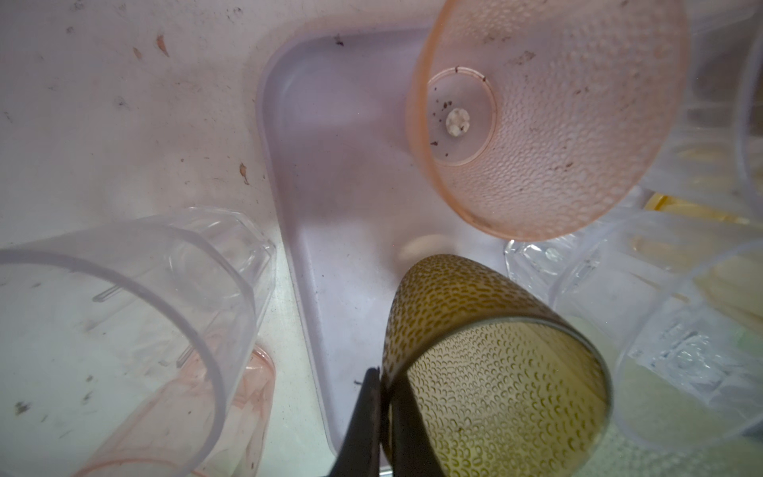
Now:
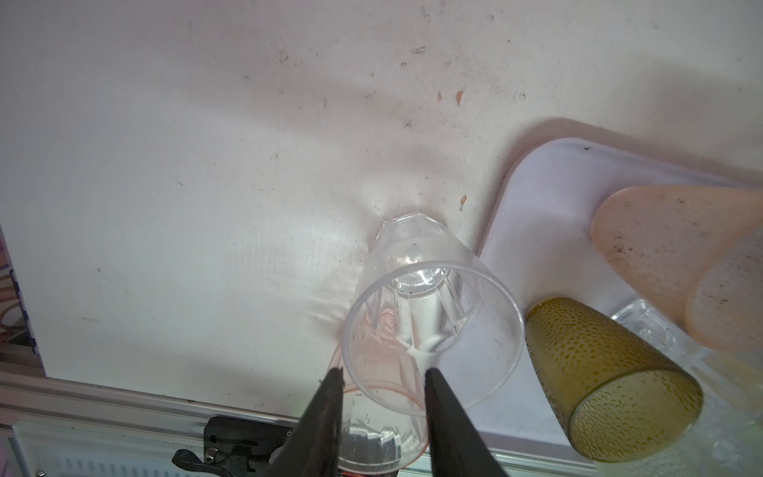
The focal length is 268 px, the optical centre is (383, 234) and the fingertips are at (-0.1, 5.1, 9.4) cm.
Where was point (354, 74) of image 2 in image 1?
[20, 65]
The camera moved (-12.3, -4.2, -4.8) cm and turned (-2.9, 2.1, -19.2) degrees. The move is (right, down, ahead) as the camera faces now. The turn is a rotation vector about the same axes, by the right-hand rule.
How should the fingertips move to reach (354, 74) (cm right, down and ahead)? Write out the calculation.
Match in image 1: (20, 65)
Lens distortion: small
Without the rotation = (20, 65) rotated by (2.9, -2.1, 19.2) degrees = (60, -88)
Disparity in x = 60 - 354 = -294 px
Pixels from centre = 60 - 383 = -323 px
Depth = (focal length · move right - pixels from centre · move ahead) / disparity = (268 · (-12.3) - (-323) · (-4.8)) / (-294) = (-3296.4 - 1550.4) / (-294) = -4846.8 / (-294) = 16.5 cm
Right of the camera ≈ -1.8 cm
Down from the camera ≈ -9.2 cm
From the fingertips = (right, down, depth) - fingertips = (-1.8, -9.2, 16.5) - (-0.1, 5.1, 9.4) = (-1.7, -14.3, 7.1) cm
Is that point where the fingertips would close? no
